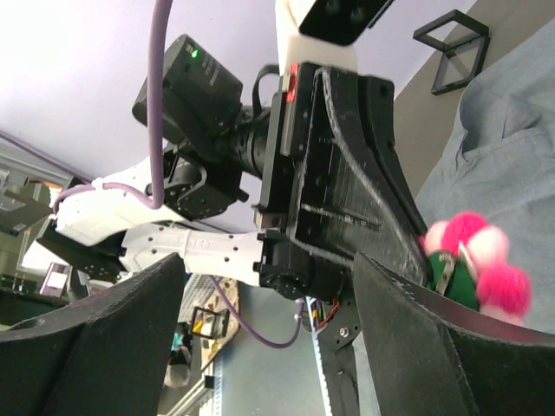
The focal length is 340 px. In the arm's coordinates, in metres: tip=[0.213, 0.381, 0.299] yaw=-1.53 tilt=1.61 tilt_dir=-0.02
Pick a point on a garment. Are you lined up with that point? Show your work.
Garment: at (494, 171)
Going straight down, the gripper lands: right of the picture
Error right in the picture: about 0.043 m (measured parallel to the ground, though from here the point appears left of the landing spot)
Error up in the picture: about 0.194 m
Picture right, in the arm's axes = (cos(yaw), sin(yaw)) = (cos(-1.53), sin(-1.53)) = (0.041, -0.999)
Picture up, in the arm's axes = (-sin(yaw), cos(yaw)) = (0.999, 0.041)
Move = error right * picture right + error up * picture up = 0.043 * (0.041, -0.999) + 0.194 * (0.999, 0.041) = (0.196, -0.035) m
Target = tip + move = (0.213, 0.381) + (0.196, -0.035) = (0.409, 0.346) m
Length of the move = sqrt(0.196^2 + (-0.035)^2) = 0.199 m
Lined up (within 0.02 m)? 0.199 >= 0.02, so no
